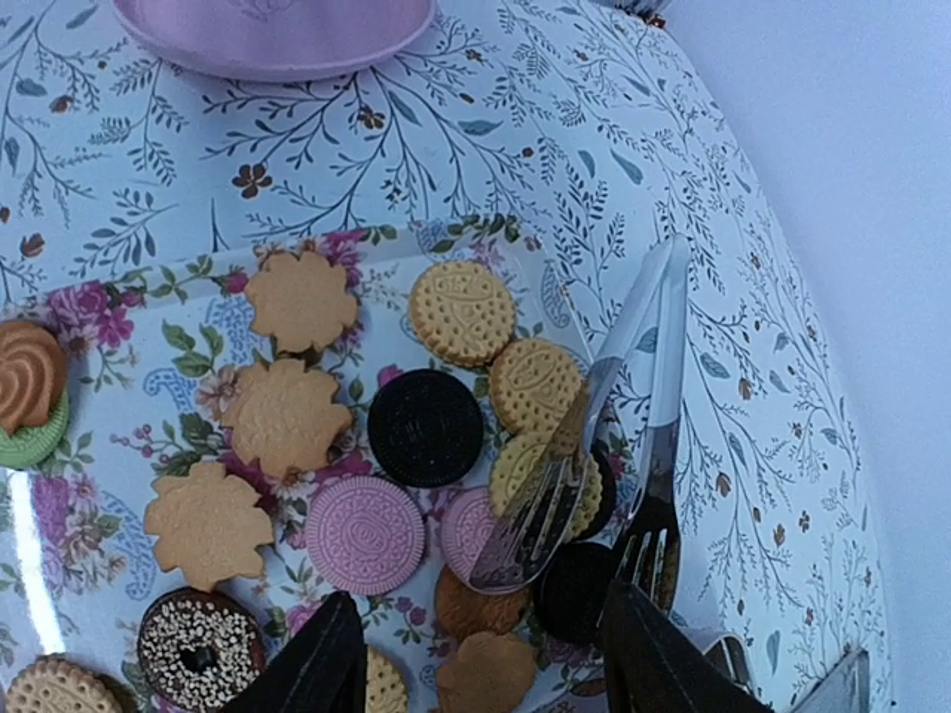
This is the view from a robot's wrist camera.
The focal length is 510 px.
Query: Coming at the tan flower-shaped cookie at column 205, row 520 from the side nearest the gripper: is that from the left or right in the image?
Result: right
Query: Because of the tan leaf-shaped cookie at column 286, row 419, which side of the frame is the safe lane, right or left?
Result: right
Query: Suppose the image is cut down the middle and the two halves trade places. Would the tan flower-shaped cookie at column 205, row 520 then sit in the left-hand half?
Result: no
